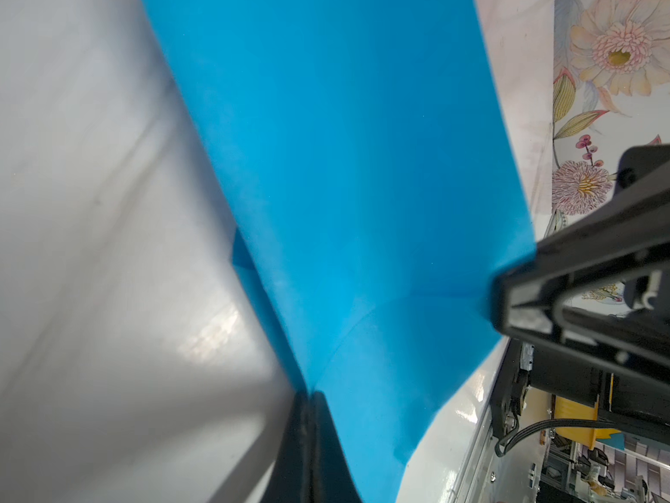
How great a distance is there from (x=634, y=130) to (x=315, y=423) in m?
0.62

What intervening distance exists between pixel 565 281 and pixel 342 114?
0.07m

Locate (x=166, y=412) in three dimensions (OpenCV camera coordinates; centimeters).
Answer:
(-3.9, 3.5, 6.5)

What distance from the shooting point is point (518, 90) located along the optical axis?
29.2 cm

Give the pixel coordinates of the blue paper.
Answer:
(347, 173)

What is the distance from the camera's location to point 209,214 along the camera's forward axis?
0.06m

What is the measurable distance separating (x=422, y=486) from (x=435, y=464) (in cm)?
1.8

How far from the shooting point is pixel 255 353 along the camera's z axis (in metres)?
0.08

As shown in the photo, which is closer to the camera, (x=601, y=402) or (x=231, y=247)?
(x=231, y=247)

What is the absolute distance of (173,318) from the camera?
63 mm

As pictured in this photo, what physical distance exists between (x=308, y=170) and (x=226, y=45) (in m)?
0.03

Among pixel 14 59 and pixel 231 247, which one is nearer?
pixel 14 59

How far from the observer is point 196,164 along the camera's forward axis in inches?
2.28

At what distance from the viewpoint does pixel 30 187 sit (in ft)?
0.14

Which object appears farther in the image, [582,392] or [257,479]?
[582,392]

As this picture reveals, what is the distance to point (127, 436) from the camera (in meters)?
0.06

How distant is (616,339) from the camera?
0.272 ft

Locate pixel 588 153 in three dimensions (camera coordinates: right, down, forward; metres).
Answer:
(0.404, -0.148, 0.499)
